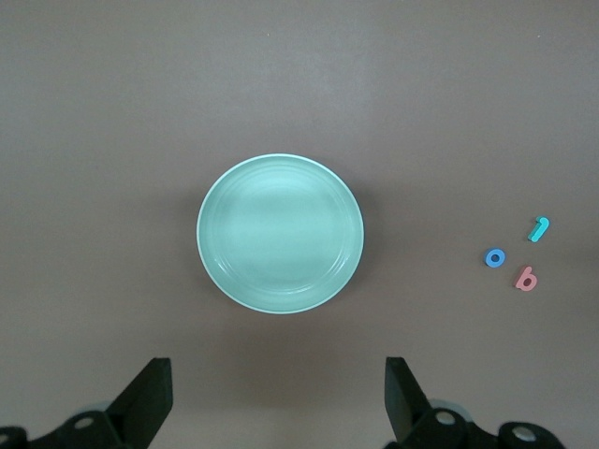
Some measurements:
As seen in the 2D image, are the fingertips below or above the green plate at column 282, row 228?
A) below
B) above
A
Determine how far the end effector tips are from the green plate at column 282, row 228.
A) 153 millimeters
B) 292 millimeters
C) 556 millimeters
B
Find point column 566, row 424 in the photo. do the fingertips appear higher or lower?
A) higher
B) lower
A
